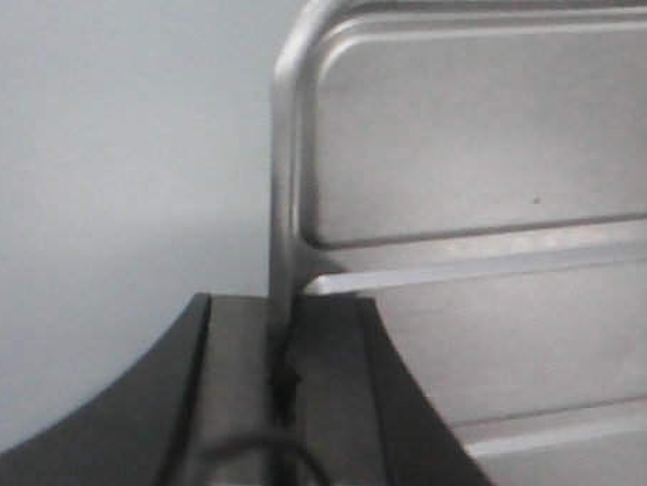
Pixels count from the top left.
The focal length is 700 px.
What's the camera depth reading for the point at (466,302)? I need it in cm. Number only.
Answer: 14.8
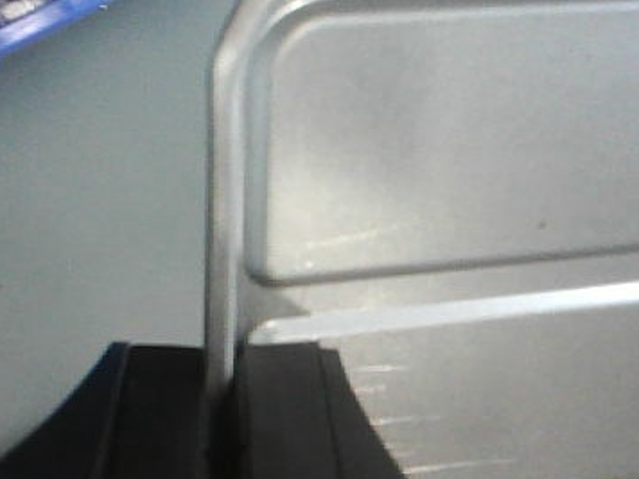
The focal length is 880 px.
What's the camera depth reading for the point at (225,426)? I need it in cm. Number only.
Answer: 10.4
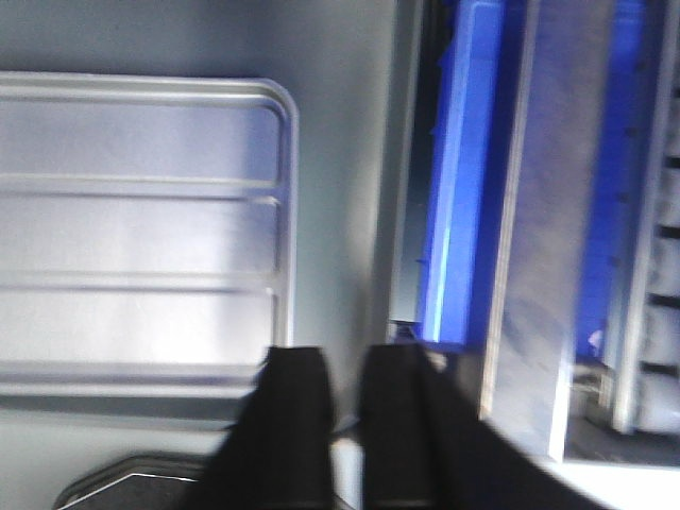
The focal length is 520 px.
What's the camera depth reading for the point at (525,322)? I need it in cm. Number only.
Answer: 20.7
